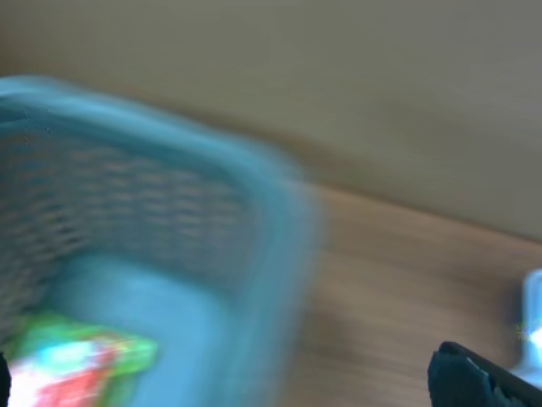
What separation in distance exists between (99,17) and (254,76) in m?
0.19

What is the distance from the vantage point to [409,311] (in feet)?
1.84

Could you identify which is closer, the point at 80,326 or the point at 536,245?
the point at 80,326

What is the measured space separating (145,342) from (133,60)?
13.33 inches

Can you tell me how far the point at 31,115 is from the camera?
1.000 ft

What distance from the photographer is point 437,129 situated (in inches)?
20.05

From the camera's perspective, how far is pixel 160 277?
51.1 centimetres

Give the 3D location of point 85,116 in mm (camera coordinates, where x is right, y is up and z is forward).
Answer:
(-139, 65, 305)

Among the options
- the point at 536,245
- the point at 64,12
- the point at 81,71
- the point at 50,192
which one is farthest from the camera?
the point at 536,245

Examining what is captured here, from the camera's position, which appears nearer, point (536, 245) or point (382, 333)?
point (382, 333)

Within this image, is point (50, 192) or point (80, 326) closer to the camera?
point (50, 192)

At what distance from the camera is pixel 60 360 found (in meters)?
0.42

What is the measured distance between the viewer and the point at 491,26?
39.3 centimetres

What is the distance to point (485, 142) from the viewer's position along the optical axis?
51.1 centimetres

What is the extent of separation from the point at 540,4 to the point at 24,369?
57.9 cm

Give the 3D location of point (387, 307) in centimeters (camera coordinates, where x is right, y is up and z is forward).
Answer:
(14.8, -13.4, 56.0)

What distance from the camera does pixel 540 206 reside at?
58.7cm

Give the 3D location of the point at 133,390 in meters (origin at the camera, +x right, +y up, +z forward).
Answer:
(-0.152, -0.208, 0.448)

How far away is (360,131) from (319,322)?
243mm

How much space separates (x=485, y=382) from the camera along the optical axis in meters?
0.08

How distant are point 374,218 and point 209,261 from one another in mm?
273

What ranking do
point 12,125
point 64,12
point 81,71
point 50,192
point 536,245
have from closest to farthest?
point 12,125 → point 50,192 → point 64,12 → point 81,71 → point 536,245

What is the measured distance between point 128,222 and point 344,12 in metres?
0.29
